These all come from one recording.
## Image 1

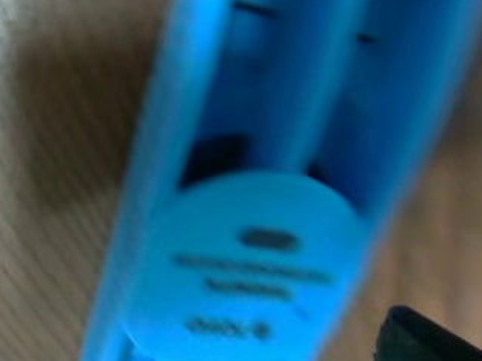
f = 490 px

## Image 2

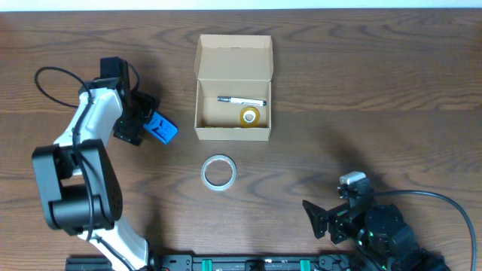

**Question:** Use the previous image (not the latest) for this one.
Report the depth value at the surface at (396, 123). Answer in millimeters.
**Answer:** 102

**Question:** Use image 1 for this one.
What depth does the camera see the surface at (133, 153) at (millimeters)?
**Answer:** 108

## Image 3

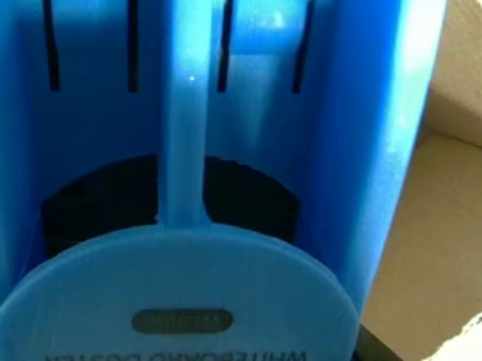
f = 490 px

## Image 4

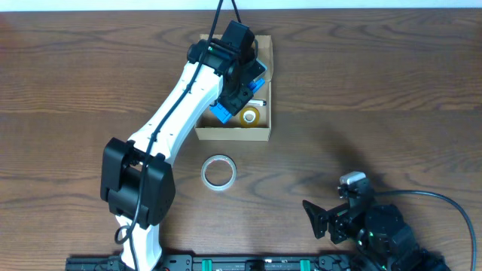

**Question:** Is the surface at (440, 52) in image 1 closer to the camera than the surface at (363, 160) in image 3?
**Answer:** no

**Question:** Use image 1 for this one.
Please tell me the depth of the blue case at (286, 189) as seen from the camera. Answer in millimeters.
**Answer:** 98

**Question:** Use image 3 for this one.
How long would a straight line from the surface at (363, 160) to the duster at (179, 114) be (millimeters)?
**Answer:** 25

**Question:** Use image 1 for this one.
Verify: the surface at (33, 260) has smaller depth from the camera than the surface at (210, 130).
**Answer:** no

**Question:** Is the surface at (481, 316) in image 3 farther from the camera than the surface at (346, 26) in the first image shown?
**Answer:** yes

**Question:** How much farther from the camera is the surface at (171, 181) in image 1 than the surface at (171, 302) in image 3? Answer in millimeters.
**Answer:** 28

